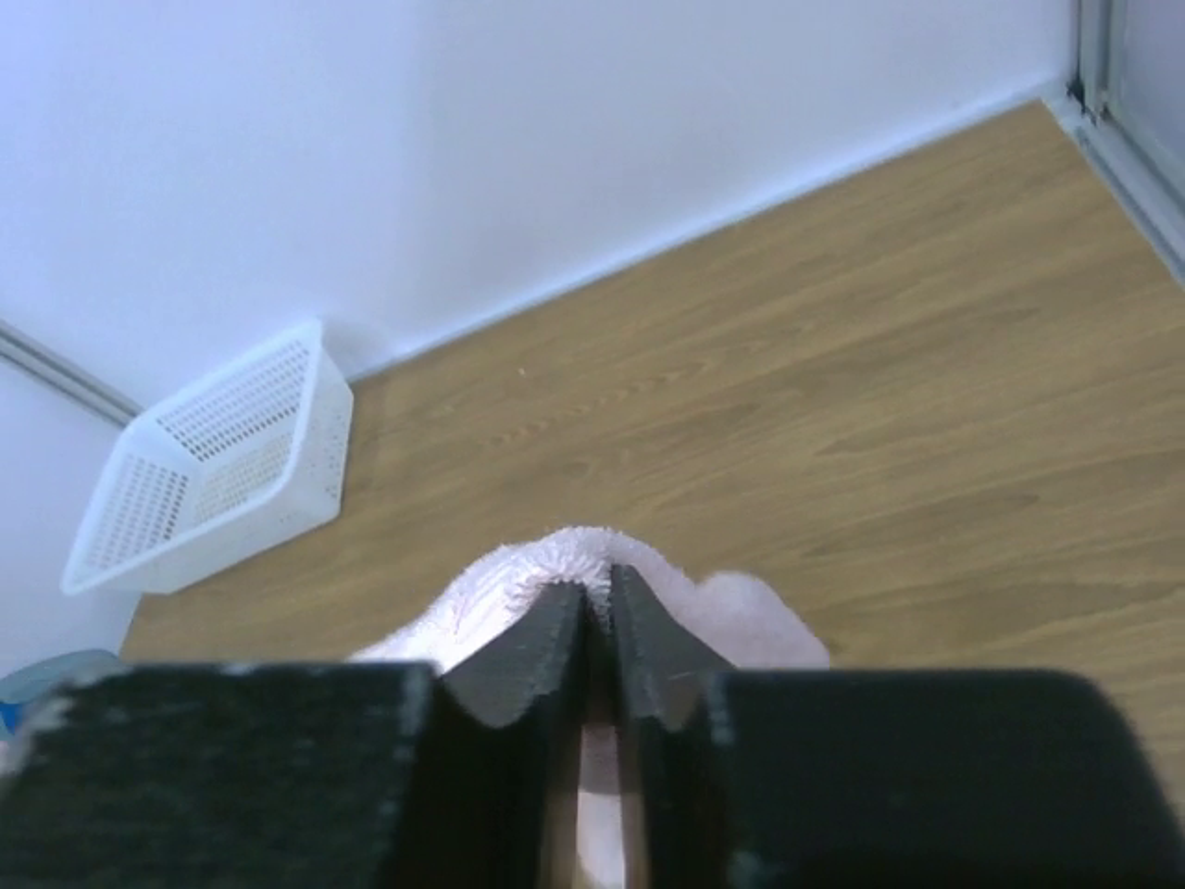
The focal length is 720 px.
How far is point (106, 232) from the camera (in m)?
0.788
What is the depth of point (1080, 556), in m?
0.417
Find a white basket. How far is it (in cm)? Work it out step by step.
Pixel: (228, 471)
Edge pixels: (78, 534), (351, 406)
Size in the image = sqrt((351 - 78)**2 + (534 - 406)**2) = 302 px
Real size ~ 34.0 cm
Distance from the camera = focal length * real size / size in the image = 720 * 34.0 / 302 = 81.1 cm
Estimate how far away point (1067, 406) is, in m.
0.463
